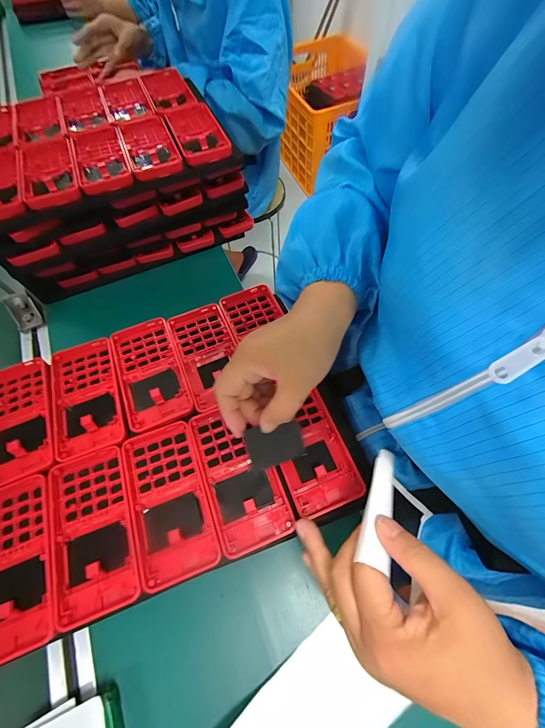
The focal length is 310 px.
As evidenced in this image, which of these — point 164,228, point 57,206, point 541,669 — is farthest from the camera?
point 164,228

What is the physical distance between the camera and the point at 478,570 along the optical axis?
242mm

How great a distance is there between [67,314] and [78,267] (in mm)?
86

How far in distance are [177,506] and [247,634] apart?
159 mm

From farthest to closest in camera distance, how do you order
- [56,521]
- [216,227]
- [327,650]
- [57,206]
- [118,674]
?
[216,227] > [57,206] > [327,650] > [118,674] > [56,521]

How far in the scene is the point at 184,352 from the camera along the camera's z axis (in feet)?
1.104

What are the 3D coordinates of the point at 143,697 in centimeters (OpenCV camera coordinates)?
(-11.9, 30.6, 28.3)

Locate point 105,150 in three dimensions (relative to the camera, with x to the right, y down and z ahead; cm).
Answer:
(-22.3, -28.6, 41.3)

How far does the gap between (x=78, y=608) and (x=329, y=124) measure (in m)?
1.759

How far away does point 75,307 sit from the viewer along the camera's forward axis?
51.5 cm

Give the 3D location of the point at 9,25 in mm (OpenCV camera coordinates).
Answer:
(-944, -1213, 1105)

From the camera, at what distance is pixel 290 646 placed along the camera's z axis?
297 mm

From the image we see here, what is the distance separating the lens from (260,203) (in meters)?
0.944

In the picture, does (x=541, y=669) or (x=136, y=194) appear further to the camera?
(x=136, y=194)

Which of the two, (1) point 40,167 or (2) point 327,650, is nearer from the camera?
(2) point 327,650

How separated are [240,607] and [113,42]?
1.064m

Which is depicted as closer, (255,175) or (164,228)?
(164,228)

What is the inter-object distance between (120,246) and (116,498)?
1.225ft

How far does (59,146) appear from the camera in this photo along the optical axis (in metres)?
0.415

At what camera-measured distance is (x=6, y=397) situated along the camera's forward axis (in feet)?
1.049

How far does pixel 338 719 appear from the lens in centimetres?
28.4

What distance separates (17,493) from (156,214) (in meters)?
0.374

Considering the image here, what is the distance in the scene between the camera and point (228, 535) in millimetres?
252
